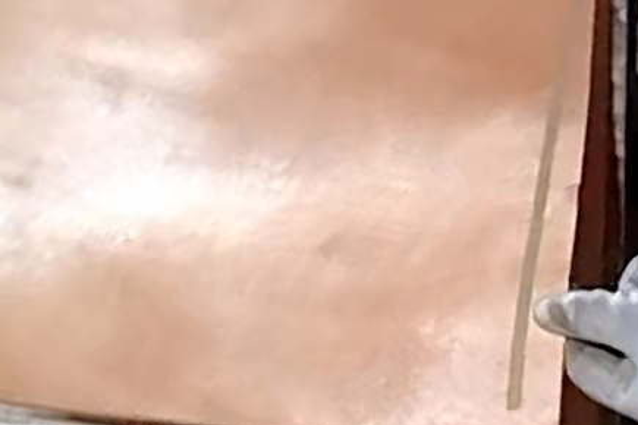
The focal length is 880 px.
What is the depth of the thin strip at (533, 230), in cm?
50.7
